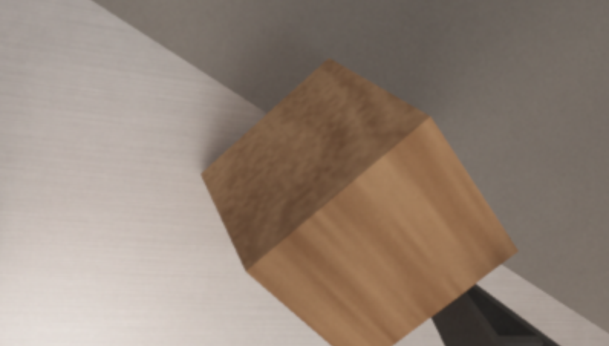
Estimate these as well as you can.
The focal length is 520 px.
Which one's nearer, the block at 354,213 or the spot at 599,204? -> The block at 354,213
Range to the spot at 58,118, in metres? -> 0.097 m
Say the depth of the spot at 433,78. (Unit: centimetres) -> 12.6 cm
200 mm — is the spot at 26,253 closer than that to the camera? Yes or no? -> Yes
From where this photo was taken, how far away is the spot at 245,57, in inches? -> 4.2 in
